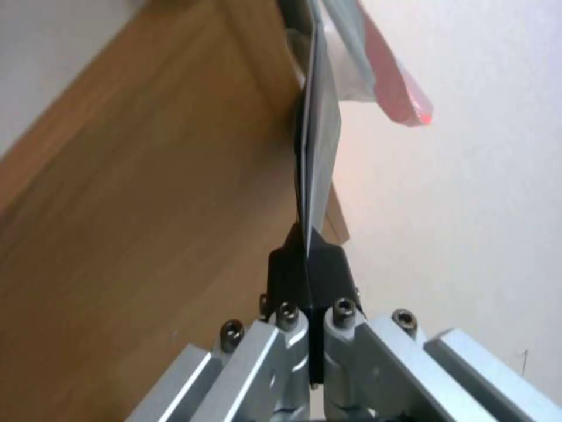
[INFO] the surface at (x=401, y=43) z-depth: 38.1 centimetres
[INFO] farther item, the surface at (x=390, y=245) vs the surface at (x=248, y=163): the surface at (x=390, y=245)
[INFO] range the surface at (x=517, y=252) to the surface at (x=401, y=43): 23.5 centimetres
[INFO] farthest of the surface at (x=517, y=252) and the surface at (x=479, y=23): the surface at (x=479, y=23)
[INFO] range to the surface at (x=453, y=61): 35.7 centimetres
[INFO] the surface at (x=461, y=61) to the surface at (x=479, y=23) straight line: 4.3 centimetres
[INFO] viewer distance to the surface at (x=461, y=61): 35.4 centimetres
